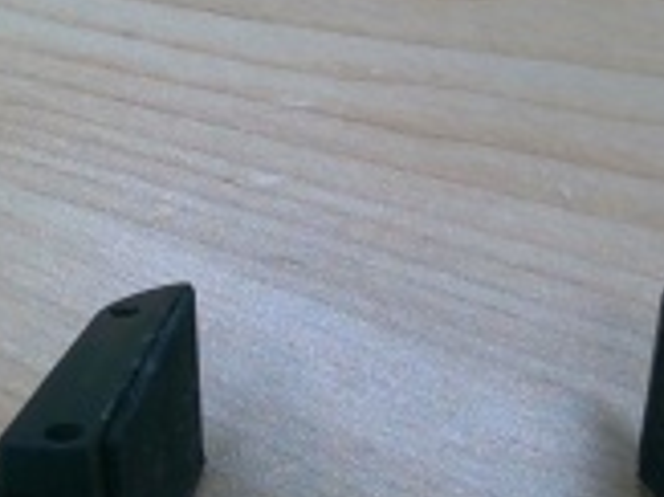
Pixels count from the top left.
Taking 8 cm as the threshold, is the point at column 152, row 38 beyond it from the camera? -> Yes.
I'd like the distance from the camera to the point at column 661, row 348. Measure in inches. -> 3.5 in.
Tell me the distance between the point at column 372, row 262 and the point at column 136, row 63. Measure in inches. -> 2.1 in.
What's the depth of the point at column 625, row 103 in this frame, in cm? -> 14.0 cm.
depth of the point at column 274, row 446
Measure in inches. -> 4.3 in.
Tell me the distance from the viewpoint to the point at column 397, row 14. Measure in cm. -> 15.2 cm.
